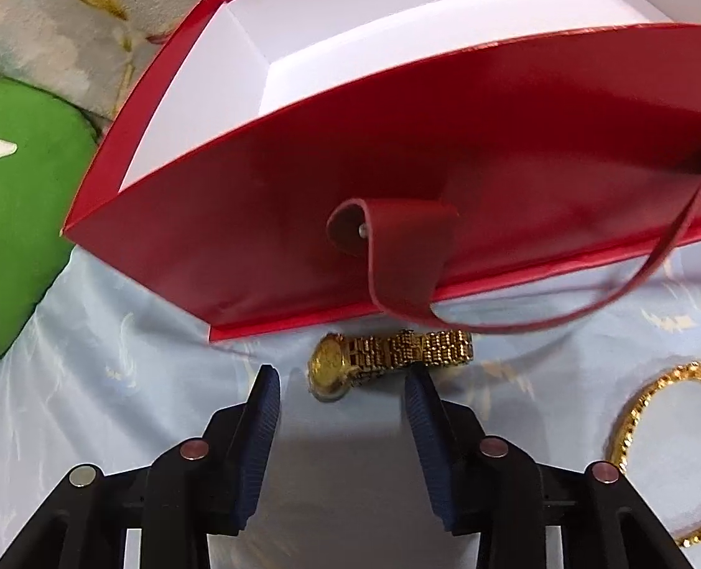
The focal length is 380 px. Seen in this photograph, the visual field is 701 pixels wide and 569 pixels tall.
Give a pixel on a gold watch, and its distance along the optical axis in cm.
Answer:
(389, 352), 12.6 cm

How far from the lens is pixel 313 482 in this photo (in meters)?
0.12

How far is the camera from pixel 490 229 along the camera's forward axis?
105mm

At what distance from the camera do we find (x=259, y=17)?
24.7cm

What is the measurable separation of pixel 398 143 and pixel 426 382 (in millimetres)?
66

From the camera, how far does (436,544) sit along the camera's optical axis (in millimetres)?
93

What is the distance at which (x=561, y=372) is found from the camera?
0.11 m

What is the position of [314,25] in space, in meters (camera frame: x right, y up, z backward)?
(-0.028, 0.208, -0.259)

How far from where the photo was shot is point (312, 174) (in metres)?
0.09

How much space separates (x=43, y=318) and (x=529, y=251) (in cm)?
37.1

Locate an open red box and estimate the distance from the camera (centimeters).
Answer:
(463, 162), 8.4 centimeters

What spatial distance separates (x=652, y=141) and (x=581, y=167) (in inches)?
0.89

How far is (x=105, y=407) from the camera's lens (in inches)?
6.80

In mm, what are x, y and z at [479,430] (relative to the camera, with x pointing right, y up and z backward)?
(32, -36, -86)

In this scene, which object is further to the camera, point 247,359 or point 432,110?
point 247,359

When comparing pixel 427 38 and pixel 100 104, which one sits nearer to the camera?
pixel 427 38

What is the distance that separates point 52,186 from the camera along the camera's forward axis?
0.937 feet

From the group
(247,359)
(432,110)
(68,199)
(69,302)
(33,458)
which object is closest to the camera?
(432,110)

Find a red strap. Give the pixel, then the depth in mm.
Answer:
(413, 259), 88 mm

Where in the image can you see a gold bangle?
[694, 423]

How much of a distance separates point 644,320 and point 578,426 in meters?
0.04
